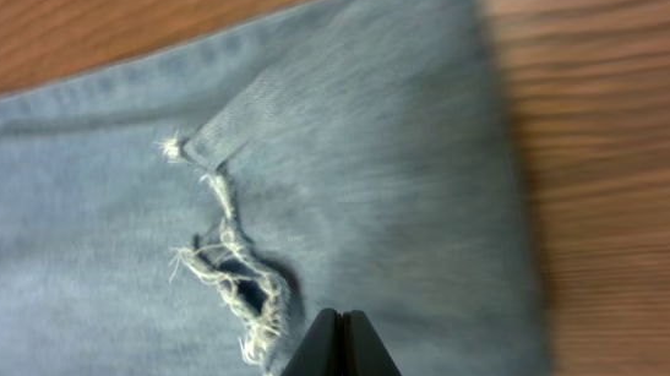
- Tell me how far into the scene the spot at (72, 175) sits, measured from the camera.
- 23.1 cm or so.
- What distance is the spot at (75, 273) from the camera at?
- I'd say 25.6 cm.
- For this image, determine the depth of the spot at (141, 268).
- The spot at (141, 268) sits about 23.6 cm away.
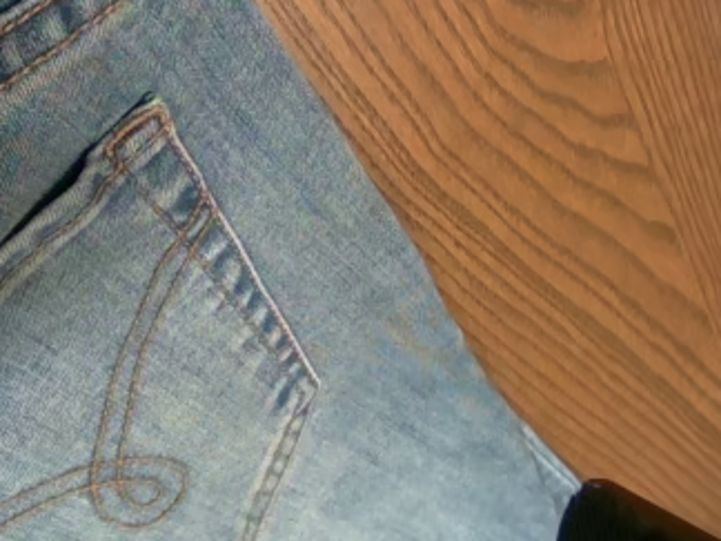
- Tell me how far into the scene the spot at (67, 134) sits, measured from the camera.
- 15.2 cm or so.
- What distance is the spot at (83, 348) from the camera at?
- I'd say 17.6 cm.
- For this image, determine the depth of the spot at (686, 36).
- The spot at (686, 36) sits about 29.7 cm away.
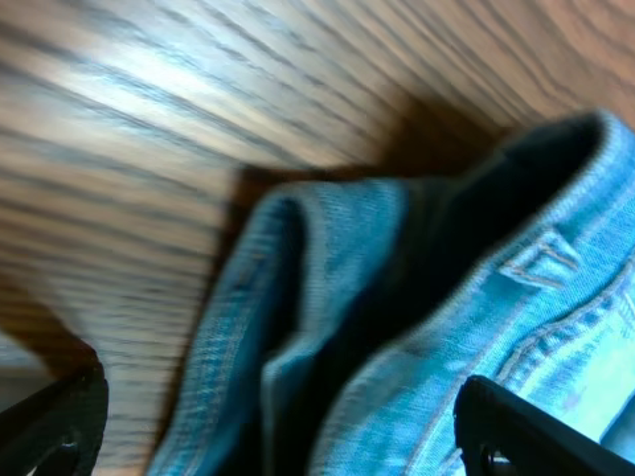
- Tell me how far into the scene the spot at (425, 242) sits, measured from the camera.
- 11.2 cm or so.
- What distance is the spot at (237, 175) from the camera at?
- I'd say 9.1 cm.
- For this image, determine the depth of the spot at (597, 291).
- The spot at (597, 291) sits about 13.7 cm away.
